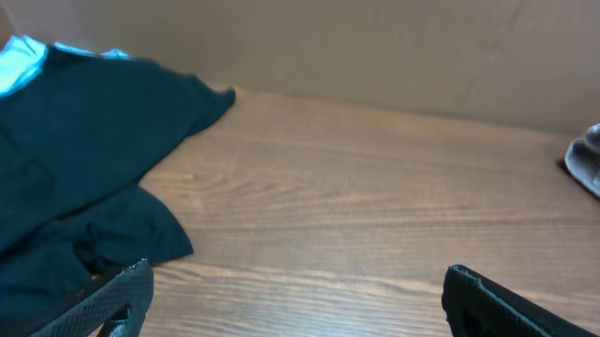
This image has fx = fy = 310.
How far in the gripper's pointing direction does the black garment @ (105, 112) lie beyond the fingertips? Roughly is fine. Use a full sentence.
In the gripper's forward direction, the gap from the tips to the black garment @ (105, 112) measures 0.33 metres.
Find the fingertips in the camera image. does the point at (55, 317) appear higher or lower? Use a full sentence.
The point at (55, 317) is lower in the camera image.
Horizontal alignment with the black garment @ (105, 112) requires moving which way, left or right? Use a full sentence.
The black garment @ (105, 112) is positioned to the gripper's left.
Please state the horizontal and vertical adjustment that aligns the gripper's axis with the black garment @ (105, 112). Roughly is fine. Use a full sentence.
To line the gripper up with the black garment @ (105, 112) in its own frame, it should move 0.27 metres left and 0.04 metres down.
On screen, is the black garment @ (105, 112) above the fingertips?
Yes.
